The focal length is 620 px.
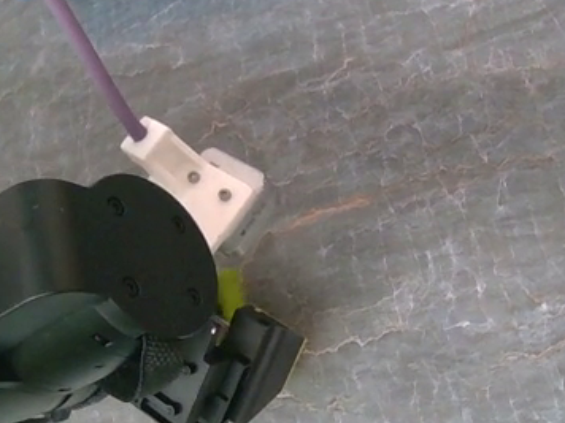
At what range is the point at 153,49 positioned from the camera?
505 millimetres

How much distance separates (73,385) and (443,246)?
0.211 m

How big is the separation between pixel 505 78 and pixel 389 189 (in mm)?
93

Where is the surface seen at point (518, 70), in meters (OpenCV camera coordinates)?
(0.136, -0.082, 0.348)

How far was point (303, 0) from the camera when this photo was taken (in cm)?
44.1

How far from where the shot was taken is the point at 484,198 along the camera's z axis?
339mm

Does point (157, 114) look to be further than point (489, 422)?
Yes

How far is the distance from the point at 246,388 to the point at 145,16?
330 millimetres

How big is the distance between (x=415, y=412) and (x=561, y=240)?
0.123 m

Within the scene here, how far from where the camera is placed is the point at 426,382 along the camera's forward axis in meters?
0.329

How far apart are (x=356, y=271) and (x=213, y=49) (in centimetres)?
20.8

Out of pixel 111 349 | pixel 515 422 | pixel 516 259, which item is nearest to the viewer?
pixel 111 349

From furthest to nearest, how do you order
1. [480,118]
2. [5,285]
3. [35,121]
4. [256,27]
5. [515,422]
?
[35,121], [256,27], [480,118], [515,422], [5,285]

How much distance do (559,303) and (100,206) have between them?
0.757 ft

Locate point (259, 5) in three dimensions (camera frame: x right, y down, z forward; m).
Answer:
(-0.015, -0.147, 0.461)

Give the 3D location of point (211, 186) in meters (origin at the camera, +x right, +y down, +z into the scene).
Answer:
(-0.032, -0.012, 0.303)

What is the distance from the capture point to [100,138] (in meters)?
0.508

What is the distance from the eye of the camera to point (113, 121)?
507 mm

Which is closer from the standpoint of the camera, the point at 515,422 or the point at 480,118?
the point at 515,422

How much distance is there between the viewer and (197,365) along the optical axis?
294 millimetres

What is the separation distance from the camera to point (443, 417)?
32.0 centimetres

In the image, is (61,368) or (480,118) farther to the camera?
(480,118)

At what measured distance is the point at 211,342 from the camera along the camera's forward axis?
29.8cm
